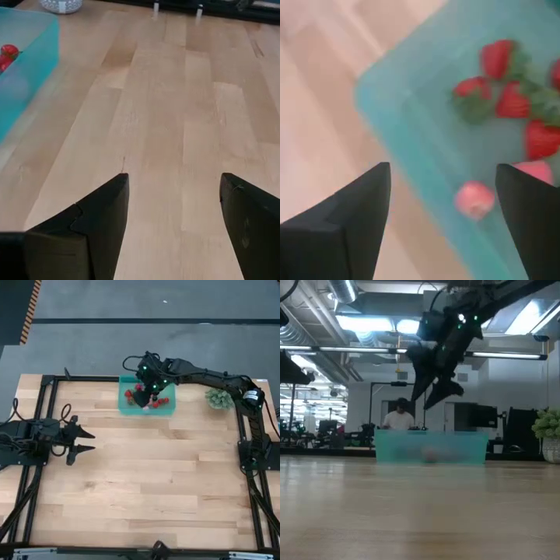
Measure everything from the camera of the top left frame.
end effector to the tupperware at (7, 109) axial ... 183 mm
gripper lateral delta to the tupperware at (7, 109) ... left: 177 mm
